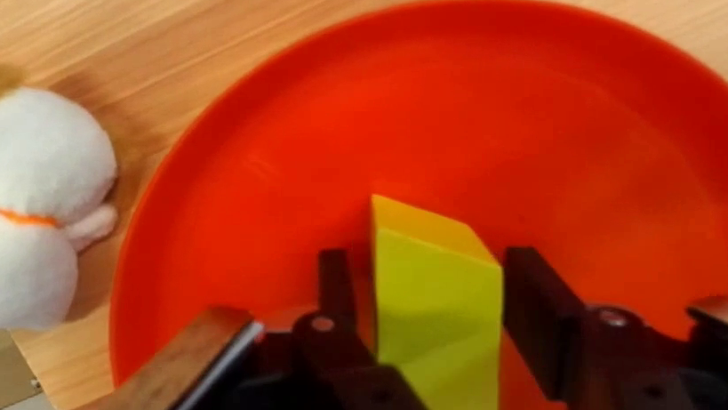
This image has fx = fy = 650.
**Question:** How far into the scene is pixel (340, 68), counting from the camera? I need it in centimetres.
**Answer:** It's roughly 16.7 cm from the lens.

**Question:** Compute the depth of pixel (516, 284) in camera coordinates. I need it in centimetres.
**Answer:** It's roughly 16.3 cm from the lens.

**Question:** Need depth of pixel (654, 117) from the camera. I need it in centimetres.
**Answer:** Somewhere near 16.9 cm.

